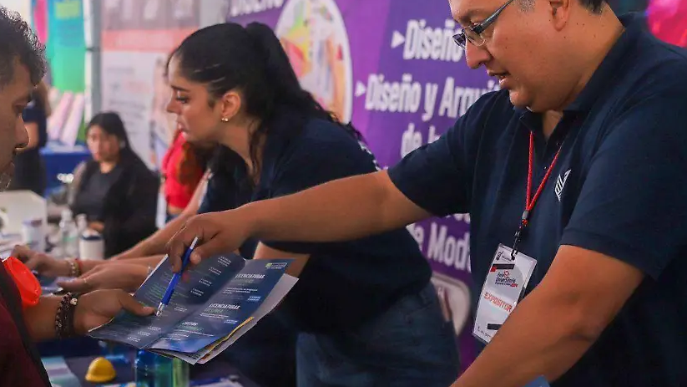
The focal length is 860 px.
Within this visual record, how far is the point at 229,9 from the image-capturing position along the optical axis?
4.77 m

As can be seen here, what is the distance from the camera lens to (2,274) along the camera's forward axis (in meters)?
1.49

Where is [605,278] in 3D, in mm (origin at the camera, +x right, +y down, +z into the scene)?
(358, 116, 1195)

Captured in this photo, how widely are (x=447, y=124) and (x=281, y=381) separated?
108 cm

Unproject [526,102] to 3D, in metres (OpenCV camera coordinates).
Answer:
(0.31, -0.15, 1.47)

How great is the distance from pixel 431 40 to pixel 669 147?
192cm

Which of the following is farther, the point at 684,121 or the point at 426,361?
the point at 426,361

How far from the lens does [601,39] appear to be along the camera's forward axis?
4.70 ft

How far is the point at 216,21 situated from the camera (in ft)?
18.1

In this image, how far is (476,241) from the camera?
1642mm

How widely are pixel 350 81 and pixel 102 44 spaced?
14.7ft

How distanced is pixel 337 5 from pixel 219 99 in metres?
1.60

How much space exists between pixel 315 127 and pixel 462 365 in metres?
1.30

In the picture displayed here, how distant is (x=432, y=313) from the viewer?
226 centimetres

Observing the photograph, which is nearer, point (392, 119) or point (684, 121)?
point (684, 121)

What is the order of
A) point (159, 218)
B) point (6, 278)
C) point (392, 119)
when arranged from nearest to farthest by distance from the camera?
1. point (6, 278)
2. point (392, 119)
3. point (159, 218)

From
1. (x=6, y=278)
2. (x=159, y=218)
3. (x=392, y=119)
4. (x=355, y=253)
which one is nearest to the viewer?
(x=6, y=278)

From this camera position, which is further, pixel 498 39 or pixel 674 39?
pixel 674 39

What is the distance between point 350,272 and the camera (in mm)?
2156

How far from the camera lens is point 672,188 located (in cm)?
123

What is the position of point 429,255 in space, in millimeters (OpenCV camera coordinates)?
(314, 225, 3171)

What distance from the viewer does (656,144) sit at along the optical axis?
1.24m

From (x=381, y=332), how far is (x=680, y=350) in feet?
3.10
